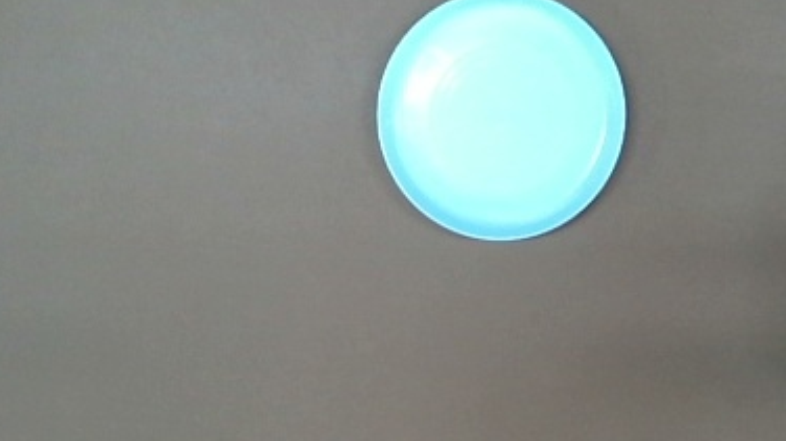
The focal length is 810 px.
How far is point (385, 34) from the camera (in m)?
0.62
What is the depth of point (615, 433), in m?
0.65
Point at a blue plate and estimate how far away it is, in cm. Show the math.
Pixel: (502, 103)
Opposite edges: (379, 114), (623, 114)
Apparent size = 623 − 379 = 244 px
Real size ≈ 18.4 cm
Depth = focal length × real size ÷ apparent size = 810 × 18.4 ÷ 244 = 61.1 cm
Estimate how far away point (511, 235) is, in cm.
61.5
